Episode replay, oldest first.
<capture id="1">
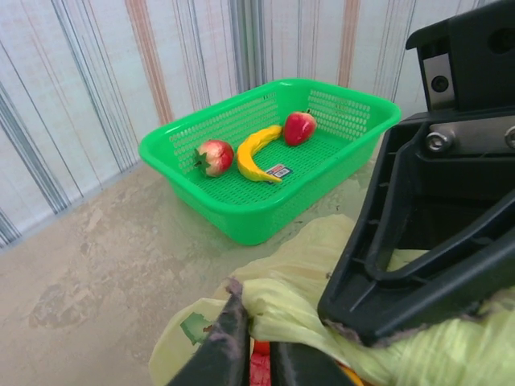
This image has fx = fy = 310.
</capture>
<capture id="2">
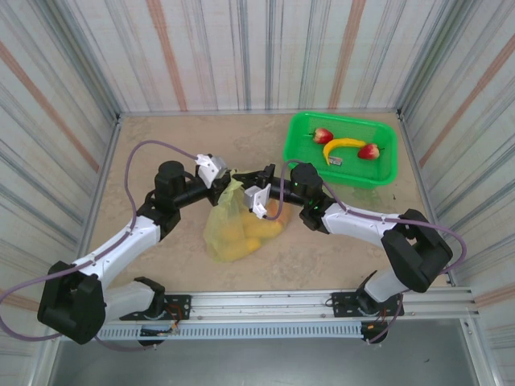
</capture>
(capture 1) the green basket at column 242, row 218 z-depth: 13.6 in
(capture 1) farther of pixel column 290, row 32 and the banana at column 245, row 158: Pixel column 290, row 32
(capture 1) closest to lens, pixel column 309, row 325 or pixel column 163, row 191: Pixel column 309, row 325
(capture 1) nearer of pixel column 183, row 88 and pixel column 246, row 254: Pixel column 246, row 254
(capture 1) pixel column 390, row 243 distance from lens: 3.2 in
